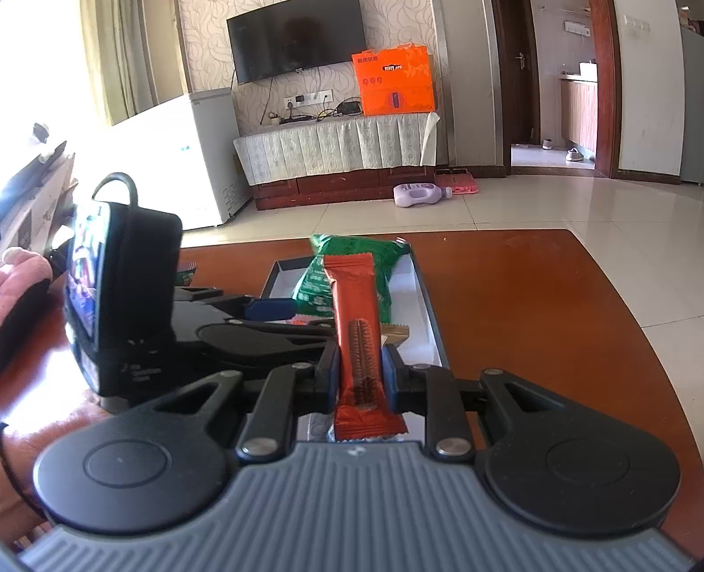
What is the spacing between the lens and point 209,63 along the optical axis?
1.912m

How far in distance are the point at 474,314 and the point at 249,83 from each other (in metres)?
2.378

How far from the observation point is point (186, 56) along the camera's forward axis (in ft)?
6.160

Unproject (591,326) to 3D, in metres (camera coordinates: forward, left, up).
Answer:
(0.275, -0.248, -0.044)

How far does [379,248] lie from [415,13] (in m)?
2.129

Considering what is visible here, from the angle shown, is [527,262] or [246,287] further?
[246,287]

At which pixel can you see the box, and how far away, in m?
(426, 300), 0.309 m

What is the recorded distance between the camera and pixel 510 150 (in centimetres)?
198.7

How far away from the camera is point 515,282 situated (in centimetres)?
36.0

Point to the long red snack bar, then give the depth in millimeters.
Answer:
[356,329], 142 millimeters

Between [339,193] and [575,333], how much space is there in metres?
1.826

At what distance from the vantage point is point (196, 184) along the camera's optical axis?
1.805 m

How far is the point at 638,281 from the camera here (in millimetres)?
934

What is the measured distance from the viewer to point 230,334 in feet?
0.525

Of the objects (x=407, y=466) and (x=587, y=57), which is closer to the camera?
(x=407, y=466)

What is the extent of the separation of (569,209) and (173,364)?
1.969m

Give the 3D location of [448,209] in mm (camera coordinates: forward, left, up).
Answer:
(1697, -522, 411)

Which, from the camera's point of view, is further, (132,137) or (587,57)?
(587,57)

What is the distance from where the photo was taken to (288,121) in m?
2.105
